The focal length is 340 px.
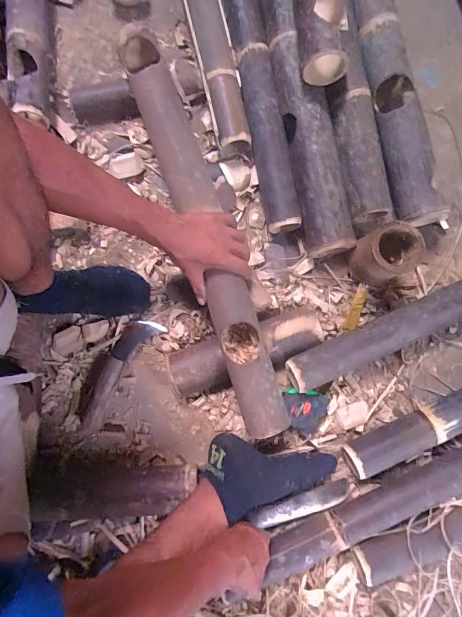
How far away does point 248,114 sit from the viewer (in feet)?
2.046

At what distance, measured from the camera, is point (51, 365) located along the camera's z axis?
2.052ft

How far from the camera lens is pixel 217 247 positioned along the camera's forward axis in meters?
0.532

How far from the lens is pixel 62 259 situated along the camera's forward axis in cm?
65.4

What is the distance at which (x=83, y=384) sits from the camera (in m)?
0.633

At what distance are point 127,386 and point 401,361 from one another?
20.50 inches

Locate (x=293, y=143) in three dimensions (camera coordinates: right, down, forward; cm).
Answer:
(11.1, -29.0, 60.1)

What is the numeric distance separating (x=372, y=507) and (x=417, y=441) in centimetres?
13.8

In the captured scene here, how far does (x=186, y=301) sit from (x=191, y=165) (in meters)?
0.236

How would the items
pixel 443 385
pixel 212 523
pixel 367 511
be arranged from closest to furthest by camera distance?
pixel 212 523, pixel 367 511, pixel 443 385

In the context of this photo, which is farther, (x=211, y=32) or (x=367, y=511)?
(x=211, y=32)

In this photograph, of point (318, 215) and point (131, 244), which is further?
point (131, 244)

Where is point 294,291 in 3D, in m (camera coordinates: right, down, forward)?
(0.122, -0.032, 0.651)

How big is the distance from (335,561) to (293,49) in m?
0.937

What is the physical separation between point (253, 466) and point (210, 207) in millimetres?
429

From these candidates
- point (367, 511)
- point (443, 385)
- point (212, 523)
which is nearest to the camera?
point (212, 523)

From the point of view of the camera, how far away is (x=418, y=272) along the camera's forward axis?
2.148 feet

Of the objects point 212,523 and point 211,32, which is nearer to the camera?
point 212,523

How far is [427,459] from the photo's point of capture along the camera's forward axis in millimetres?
615

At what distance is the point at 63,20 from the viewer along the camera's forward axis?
69.2cm

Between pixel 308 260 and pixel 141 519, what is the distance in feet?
1.840

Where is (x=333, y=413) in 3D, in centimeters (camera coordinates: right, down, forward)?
(19.1, 19.5, 63.3)

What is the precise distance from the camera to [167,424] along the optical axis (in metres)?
0.638
